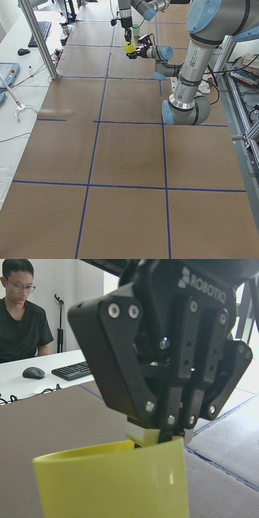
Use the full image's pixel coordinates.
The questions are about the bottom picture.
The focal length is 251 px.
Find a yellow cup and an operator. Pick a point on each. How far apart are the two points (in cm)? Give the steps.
Yellow cup: pixel (114, 480), depth ≈ 11.5 cm
Operator: pixel (12, 318), depth ≈ 160.8 cm
Offset in the image plane ≈ 77.7 cm
Depth offset = 160.8 - 11.5 = 149.3 cm
Straight-line distance = √(offset in the image plane² + depth offset²) = √(77.7² + 149.3²) = 168.3 cm
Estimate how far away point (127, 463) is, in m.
0.115
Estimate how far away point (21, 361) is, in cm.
136.2
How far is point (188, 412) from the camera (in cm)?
15.0
